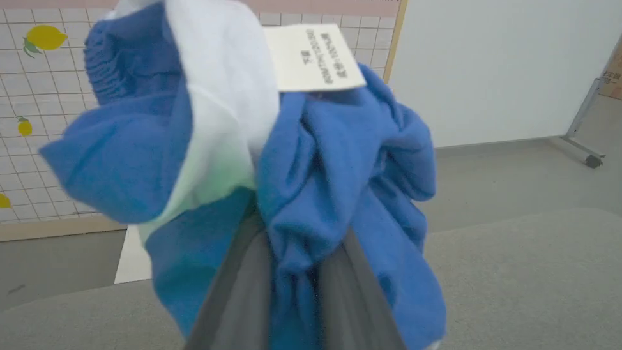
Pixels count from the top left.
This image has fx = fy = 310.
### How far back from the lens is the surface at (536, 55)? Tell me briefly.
Close to 1.188 meters.

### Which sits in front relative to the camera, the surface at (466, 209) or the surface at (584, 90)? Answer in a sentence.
I'd say the surface at (466, 209).

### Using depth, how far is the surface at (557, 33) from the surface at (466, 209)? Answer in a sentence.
I get 0.740 meters.

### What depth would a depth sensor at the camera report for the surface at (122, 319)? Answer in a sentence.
It's 0.352 meters away.

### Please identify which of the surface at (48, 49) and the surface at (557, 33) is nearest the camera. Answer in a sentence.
The surface at (48, 49) is nearer.

